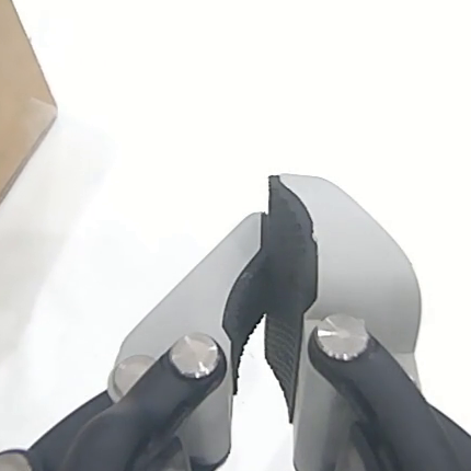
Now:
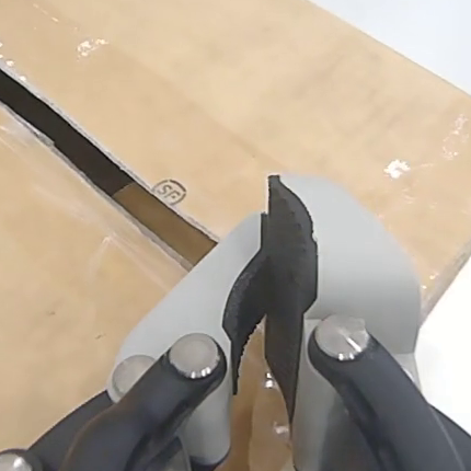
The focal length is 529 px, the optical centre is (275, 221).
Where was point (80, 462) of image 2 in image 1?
on the gripper
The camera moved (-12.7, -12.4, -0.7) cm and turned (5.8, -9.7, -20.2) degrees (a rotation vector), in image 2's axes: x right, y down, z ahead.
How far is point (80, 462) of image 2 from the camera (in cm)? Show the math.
Same point in image 1: it moves with the camera, so can't triangulate
Estimated depth ~ 6.8 cm
